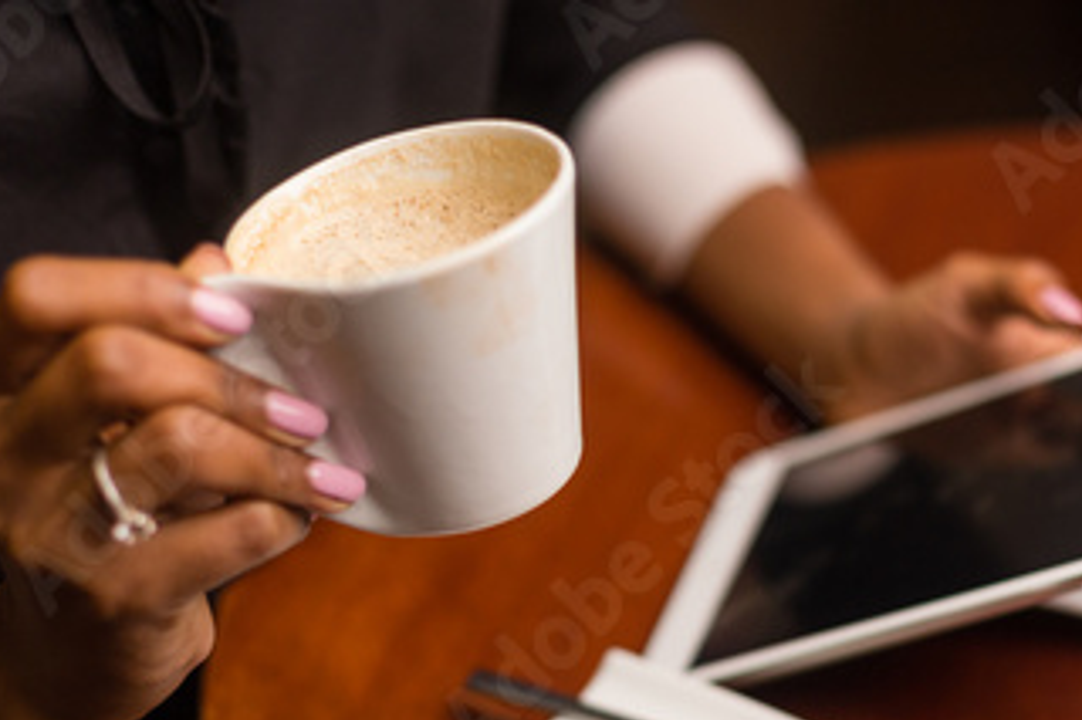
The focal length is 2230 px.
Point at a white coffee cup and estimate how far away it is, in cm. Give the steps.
Position in the image: (424, 319)
Edge pixels: (383, 140), (471, 529)
Size in pixels = sqrt((471 - 383)**2 + (529 - 140)**2) = 399 px
Real size ~ 8.7 cm
Distance from the camera = focal length * real size / size in pixels = 2230 * 8.7 / 399 = 48.6 cm
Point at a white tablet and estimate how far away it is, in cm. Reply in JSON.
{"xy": [978, 501], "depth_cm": 62.4}
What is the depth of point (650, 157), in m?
0.824
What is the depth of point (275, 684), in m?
0.630
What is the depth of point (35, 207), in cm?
63.0
